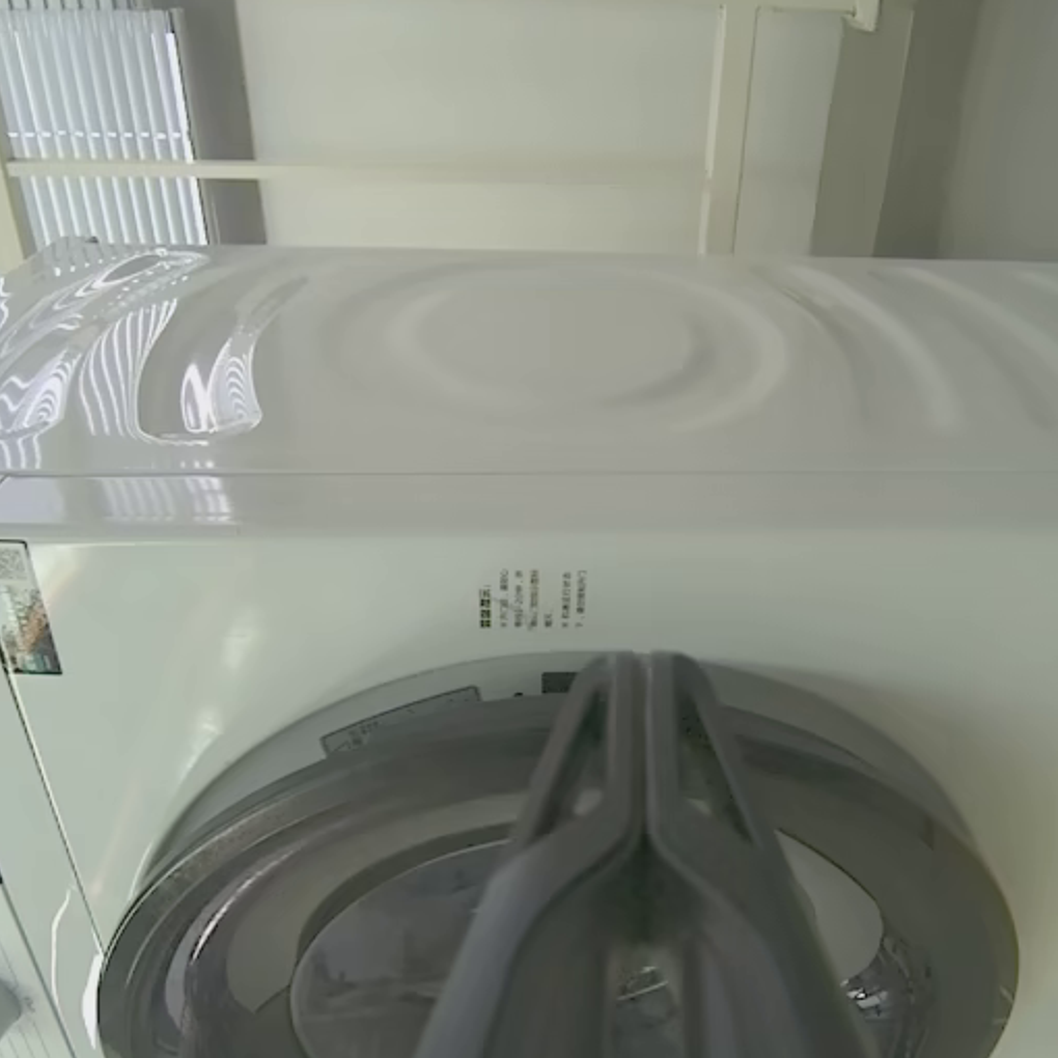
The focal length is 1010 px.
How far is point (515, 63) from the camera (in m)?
1.21
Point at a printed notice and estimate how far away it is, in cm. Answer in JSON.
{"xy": [527, 598], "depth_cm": 44.4}
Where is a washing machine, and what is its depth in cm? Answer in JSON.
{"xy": [177, 573], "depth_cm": 42.9}
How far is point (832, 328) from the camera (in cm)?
65.6
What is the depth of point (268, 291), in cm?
68.6
